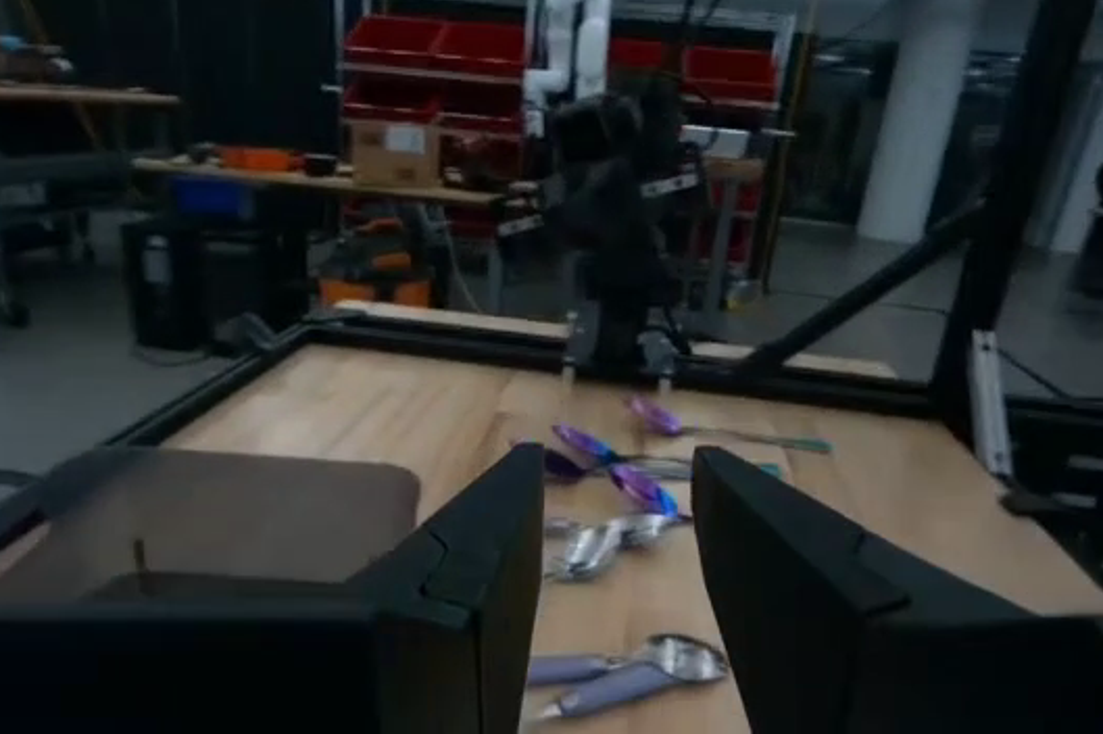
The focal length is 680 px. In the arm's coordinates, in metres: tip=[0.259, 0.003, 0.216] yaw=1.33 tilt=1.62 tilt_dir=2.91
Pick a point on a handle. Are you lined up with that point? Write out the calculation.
Handle: at (636, 680)
Spot straight below the gripper: below the image
Error right in the image ≈ 0.050 m
Error up in the image ≈ 0.192 m
Image right, in the arm's axes = (cos(yaw), sin(yaw)) = (cos(1.33), sin(1.33)) = (0.238, 0.971)
Image up, in the arm's axes = (-sin(yaw), cos(yaw)) = (-0.971, 0.238)
Move = error right × image right + error up × image up = 0.050 × (0.238, 0.971) + 0.192 × (-0.971, 0.238) = (-0.175, 0.094) m
Goal = tip + move = (0.259, 0.003) + (-0.175, 0.094) = (0.084, 0.097) m
Length of the move = √((-0.175)² + 0.094²) = 0.199 m
Lined up (within 0.02 m)? 0.199 ≥ 0.02, so no
